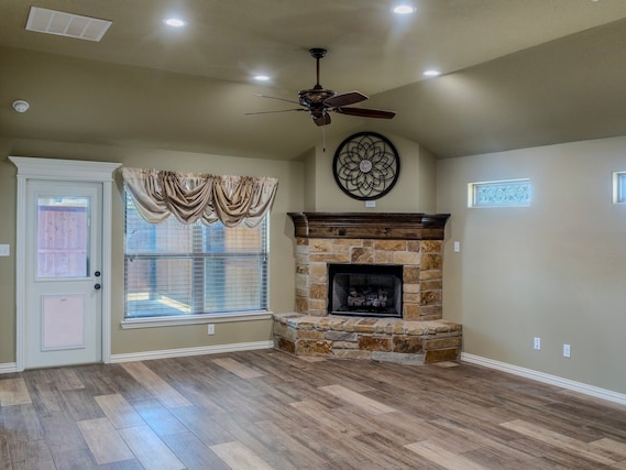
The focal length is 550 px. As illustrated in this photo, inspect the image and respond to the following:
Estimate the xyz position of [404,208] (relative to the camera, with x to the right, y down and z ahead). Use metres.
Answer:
(1.07, -0.31, 6.48)

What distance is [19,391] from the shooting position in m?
4.97

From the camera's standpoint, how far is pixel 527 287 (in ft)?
18.4

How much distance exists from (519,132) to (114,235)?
433cm

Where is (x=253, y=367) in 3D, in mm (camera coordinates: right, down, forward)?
(-634, 1411, 5943)

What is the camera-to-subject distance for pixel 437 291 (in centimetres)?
654

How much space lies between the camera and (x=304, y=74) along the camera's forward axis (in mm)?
4799

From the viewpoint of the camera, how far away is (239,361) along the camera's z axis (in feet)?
20.3

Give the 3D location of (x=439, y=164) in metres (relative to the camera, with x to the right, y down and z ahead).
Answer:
(1.52, -0.85, 6.66)

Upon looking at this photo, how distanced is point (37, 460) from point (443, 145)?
488 centimetres

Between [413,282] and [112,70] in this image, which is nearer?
[112,70]

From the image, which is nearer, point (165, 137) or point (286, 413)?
point (286, 413)

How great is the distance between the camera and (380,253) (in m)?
6.52

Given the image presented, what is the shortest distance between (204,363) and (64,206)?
87.4 inches

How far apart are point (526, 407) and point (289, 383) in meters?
2.12

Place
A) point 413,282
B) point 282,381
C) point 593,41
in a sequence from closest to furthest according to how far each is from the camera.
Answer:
point 593,41 → point 282,381 → point 413,282

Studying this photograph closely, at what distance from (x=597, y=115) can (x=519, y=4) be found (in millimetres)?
1913

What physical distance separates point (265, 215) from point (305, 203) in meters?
0.53

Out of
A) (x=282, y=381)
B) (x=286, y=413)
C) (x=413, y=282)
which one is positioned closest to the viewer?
(x=286, y=413)

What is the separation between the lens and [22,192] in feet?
18.2

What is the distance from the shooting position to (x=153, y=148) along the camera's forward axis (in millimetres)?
6179

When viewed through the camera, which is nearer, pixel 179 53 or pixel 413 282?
pixel 179 53

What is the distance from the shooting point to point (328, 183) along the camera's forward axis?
6748 mm
